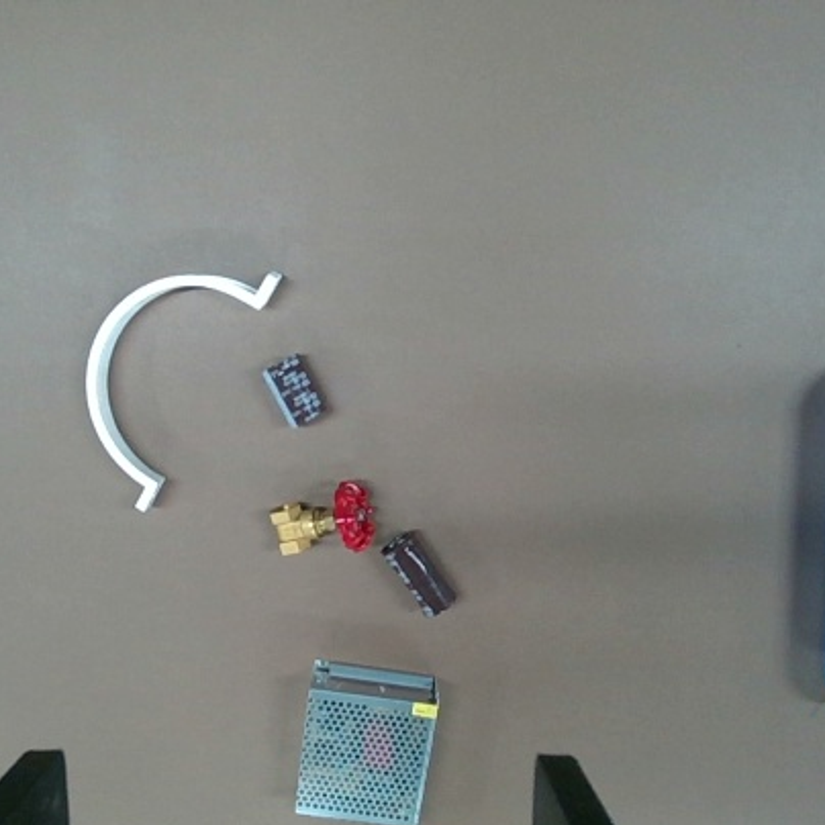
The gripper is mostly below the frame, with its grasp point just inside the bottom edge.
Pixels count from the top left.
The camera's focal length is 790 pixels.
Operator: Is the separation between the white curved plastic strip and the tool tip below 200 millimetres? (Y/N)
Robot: N
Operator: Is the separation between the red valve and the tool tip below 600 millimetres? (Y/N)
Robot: Y
